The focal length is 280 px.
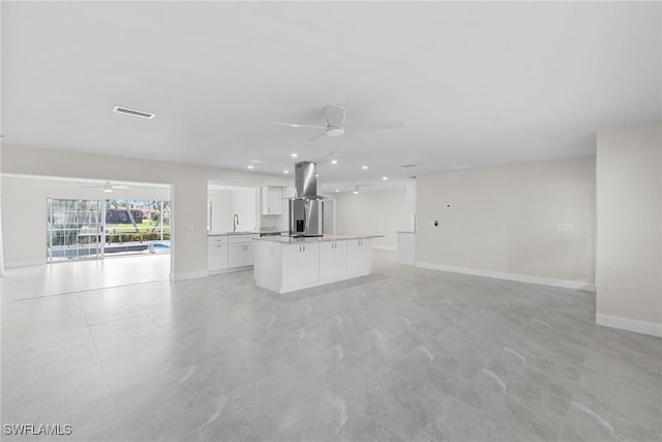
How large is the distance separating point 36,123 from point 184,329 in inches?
120

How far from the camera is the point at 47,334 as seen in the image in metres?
3.14

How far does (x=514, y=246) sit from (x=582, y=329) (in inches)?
117

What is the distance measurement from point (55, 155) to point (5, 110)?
2.08 meters

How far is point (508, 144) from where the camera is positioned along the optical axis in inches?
174

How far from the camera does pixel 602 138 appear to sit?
11.7 feet

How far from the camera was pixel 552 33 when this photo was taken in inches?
68.2

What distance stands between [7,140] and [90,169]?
1.04 metres

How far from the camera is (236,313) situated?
3895mm

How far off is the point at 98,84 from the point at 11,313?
380 centimetres

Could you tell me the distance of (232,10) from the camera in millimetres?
1527

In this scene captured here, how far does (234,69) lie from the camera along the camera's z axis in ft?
7.08

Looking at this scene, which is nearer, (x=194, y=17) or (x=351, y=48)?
(x=194, y=17)

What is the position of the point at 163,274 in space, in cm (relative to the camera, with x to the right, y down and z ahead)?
(-407, 131, 671)

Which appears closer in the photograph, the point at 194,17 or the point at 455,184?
the point at 194,17

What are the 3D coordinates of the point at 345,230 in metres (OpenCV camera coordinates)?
(0.70, 0.44, 12.89)

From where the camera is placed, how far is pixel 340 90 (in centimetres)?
249

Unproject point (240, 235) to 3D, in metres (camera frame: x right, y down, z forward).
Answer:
(-2.34, 0.37, 7.13)

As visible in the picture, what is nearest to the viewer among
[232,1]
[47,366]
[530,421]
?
[232,1]

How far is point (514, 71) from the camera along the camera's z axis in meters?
2.19

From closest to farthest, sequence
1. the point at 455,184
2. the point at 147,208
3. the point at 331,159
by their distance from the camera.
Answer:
the point at 331,159 → the point at 455,184 → the point at 147,208

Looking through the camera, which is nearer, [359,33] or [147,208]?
[359,33]

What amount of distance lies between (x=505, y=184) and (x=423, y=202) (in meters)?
1.98
